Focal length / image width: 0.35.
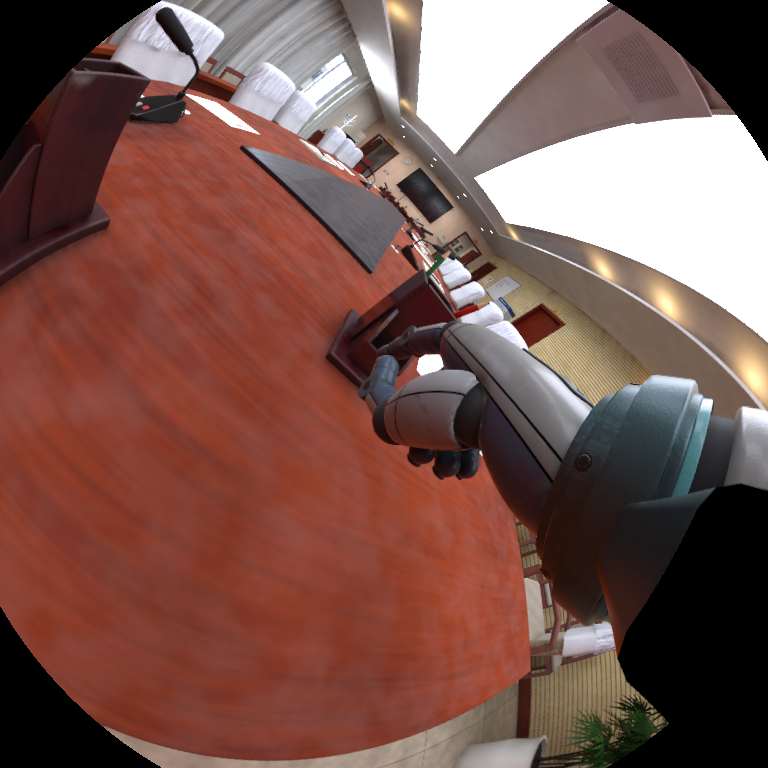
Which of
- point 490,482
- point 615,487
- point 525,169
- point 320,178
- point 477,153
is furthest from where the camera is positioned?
point 477,153

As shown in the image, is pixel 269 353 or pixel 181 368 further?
pixel 269 353

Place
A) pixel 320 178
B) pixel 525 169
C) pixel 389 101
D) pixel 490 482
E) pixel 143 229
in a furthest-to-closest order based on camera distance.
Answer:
pixel 389 101, pixel 525 169, pixel 320 178, pixel 490 482, pixel 143 229

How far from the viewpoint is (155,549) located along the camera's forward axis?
0.269 feet

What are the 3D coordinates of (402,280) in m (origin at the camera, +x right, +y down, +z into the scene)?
(0.062, -0.347, 0.851)

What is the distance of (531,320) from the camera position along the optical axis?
509.8 cm

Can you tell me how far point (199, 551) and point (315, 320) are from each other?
0.893ft

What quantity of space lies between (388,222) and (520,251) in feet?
18.239

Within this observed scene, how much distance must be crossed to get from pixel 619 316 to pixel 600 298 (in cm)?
45.7

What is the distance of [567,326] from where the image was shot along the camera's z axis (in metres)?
4.064

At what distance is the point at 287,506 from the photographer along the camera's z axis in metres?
0.165

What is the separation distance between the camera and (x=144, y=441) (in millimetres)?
106

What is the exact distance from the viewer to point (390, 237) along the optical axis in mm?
1164

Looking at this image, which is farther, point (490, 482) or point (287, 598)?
point (490, 482)

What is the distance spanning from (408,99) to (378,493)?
7.364 metres

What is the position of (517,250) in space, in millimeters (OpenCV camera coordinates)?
(3384, -3384, 5614)

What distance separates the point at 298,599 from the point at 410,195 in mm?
10532

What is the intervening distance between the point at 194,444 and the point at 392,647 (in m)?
0.221

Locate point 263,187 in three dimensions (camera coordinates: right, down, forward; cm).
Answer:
(-23.7, -38.6, 38.8)

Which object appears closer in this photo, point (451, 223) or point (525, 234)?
point (525, 234)

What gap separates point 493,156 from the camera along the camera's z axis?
319.9cm

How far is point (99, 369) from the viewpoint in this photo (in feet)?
0.309

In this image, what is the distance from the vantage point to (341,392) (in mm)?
285
